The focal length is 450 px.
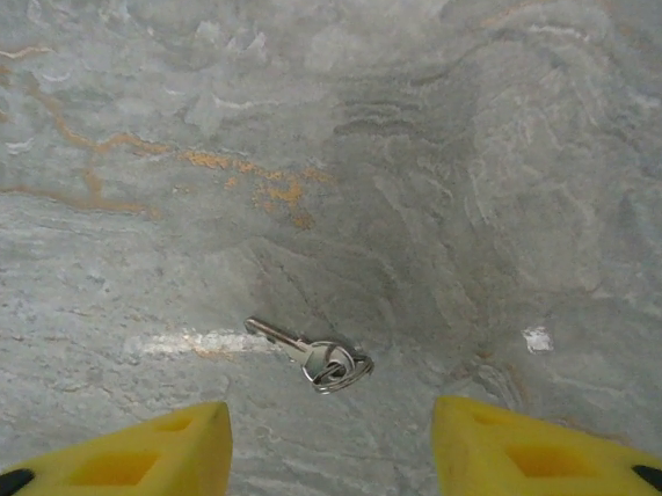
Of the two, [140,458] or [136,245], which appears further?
[136,245]

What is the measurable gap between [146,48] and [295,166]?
0.04 metres

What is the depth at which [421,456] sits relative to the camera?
11.9cm

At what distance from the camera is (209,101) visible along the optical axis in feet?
0.34

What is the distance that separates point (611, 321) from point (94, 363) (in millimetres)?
135

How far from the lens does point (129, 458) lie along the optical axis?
7.2 centimetres

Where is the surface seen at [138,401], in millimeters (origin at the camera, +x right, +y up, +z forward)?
(-55, -44, 129)

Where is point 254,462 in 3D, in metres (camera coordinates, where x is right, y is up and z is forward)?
(-0.022, -0.062, 0.128)

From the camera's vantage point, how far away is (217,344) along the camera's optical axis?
0.12 metres

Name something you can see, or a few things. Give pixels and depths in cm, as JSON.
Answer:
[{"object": "ringed silver key", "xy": [308, 354], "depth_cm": 11.6}]

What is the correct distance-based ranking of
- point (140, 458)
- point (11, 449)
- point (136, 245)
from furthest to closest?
1. point (11, 449)
2. point (136, 245)
3. point (140, 458)

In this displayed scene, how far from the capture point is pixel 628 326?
0.10 m

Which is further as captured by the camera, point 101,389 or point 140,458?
point 101,389

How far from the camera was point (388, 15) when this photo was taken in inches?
3.65

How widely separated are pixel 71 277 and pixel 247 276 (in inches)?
1.98

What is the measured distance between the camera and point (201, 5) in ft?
0.32

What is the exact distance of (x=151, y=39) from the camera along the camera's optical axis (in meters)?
0.10
